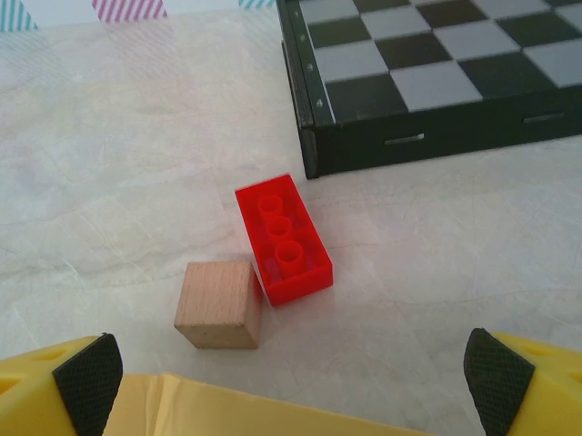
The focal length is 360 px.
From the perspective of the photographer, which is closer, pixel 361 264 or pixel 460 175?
pixel 361 264

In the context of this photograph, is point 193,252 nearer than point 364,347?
No

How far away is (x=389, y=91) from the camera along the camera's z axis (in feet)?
0.668

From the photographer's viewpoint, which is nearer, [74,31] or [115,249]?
[115,249]

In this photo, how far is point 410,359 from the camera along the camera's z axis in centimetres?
15.2

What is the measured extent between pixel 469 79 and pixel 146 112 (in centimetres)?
24.1

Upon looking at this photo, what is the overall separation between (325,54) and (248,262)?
0.156 m

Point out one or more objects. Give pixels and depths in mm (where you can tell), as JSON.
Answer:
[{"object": "black-and-grey checkerboard", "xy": [436, 73], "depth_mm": 208}, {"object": "wooden cube", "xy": [218, 304], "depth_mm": 146}, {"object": "yellow strip", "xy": [273, 413]}, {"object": "red block", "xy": [284, 238], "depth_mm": 168}]

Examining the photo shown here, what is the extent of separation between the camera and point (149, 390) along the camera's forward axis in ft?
0.500

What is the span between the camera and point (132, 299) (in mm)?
189

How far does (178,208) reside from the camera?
22.5 cm

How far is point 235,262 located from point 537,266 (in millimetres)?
144

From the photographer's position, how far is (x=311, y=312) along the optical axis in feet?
0.562

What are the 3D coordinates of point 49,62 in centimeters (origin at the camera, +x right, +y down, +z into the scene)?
(-25.6, -17.0, 38.2)

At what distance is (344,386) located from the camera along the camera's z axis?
0.149m

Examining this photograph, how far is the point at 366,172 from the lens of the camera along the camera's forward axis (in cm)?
22.1

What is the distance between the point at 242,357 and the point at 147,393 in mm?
42

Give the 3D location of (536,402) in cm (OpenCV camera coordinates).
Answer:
(4.7, 3.5, 6.7)
